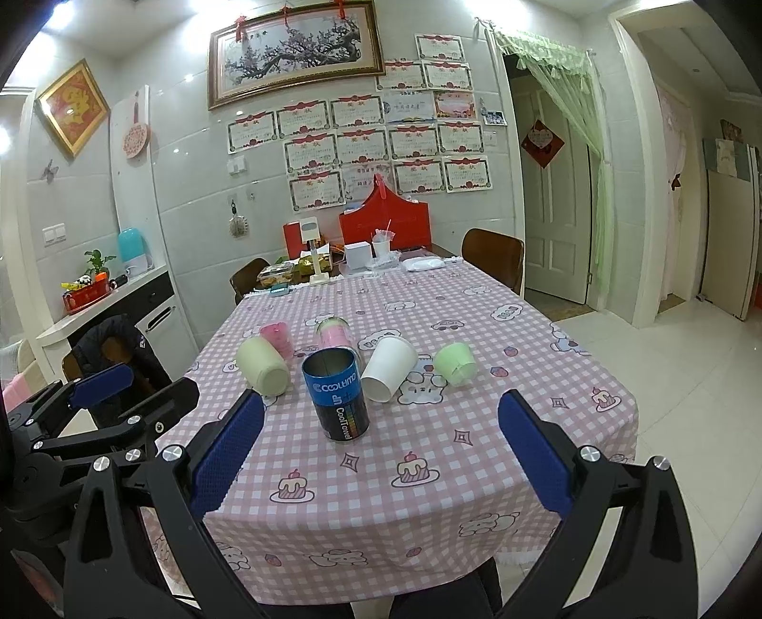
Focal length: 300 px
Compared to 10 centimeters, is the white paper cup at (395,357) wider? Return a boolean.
False
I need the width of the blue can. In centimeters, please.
Somewhere near 6.1 centimeters.
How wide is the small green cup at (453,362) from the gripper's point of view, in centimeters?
6.0 centimeters wide.
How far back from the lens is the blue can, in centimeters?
About 32.4 centimeters from the camera.
